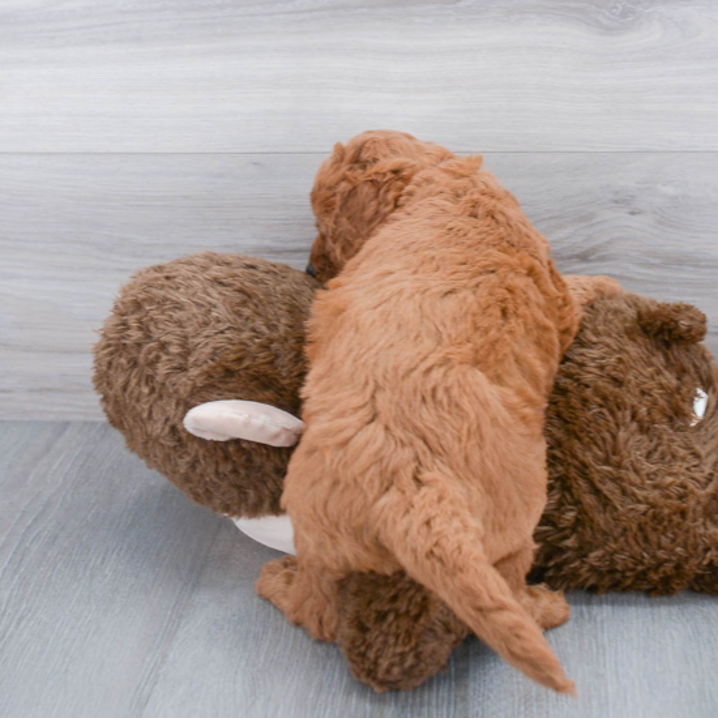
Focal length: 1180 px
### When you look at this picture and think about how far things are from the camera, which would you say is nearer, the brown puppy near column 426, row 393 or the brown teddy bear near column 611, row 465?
brown puppy

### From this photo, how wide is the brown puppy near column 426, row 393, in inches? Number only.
5.7

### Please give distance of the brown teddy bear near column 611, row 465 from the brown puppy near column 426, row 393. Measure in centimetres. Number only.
17.9

